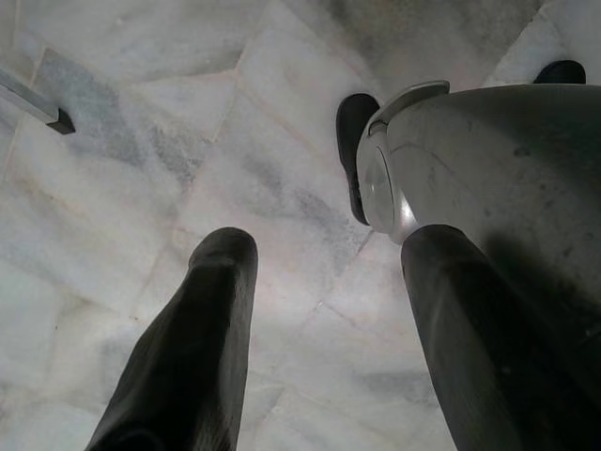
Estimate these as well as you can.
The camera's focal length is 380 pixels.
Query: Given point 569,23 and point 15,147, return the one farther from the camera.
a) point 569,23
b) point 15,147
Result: b) point 15,147
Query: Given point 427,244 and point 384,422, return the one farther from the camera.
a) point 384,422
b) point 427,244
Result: a) point 384,422
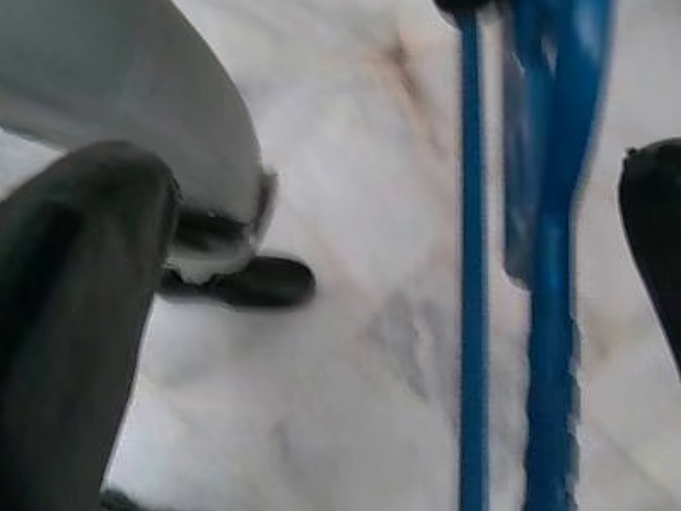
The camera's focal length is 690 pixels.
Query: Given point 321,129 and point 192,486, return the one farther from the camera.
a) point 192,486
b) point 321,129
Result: b) point 321,129
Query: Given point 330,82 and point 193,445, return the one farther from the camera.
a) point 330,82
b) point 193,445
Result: a) point 330,82
